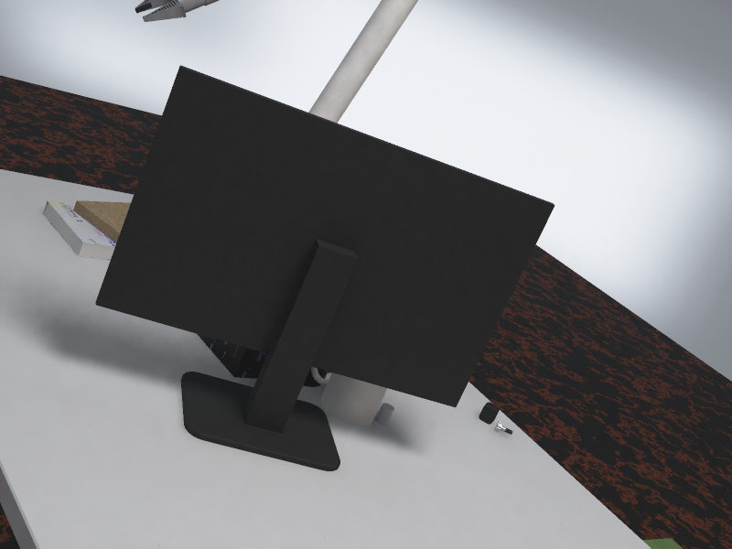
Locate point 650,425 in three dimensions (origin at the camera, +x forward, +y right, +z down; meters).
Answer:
(4.843, 1.334, 0.711)

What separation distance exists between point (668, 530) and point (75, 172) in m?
3.043

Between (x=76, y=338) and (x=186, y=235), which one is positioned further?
(x=76, y=338)

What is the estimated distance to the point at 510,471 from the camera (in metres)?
1.610

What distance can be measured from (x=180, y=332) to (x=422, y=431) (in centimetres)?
40.6

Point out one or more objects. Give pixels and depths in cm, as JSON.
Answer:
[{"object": "monitor", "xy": [312, 261], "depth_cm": 131.3}]

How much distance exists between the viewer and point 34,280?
5.086ft

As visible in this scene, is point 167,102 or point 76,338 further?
point 76,338

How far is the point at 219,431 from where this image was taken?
4.393 feet

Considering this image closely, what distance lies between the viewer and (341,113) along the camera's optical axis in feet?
6.561

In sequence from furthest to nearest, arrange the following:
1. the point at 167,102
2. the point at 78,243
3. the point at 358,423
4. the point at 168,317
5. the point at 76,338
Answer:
the point at 78,243, the point at 358,423, the point at 76,338, the point at 168,317, the point at 167,102

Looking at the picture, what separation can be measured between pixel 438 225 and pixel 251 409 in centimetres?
35.0

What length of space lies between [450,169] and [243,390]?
0.438 m

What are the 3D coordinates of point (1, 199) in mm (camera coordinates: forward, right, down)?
(1792, -633, -131)

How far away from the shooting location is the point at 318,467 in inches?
53.95

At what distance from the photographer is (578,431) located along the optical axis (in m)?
4.404

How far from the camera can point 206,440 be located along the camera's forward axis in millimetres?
1321

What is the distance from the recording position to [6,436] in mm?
1157
